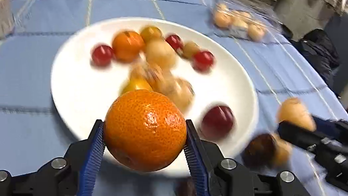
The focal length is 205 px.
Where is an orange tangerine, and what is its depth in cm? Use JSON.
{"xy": [145, 130], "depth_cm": 9.9}
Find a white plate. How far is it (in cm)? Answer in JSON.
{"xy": [73, 92], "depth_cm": 22.2}
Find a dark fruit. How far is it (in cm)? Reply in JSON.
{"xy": [260, 146], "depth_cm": 19.3}
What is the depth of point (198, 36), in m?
0.330
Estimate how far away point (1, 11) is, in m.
0.271
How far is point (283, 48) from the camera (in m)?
0.439
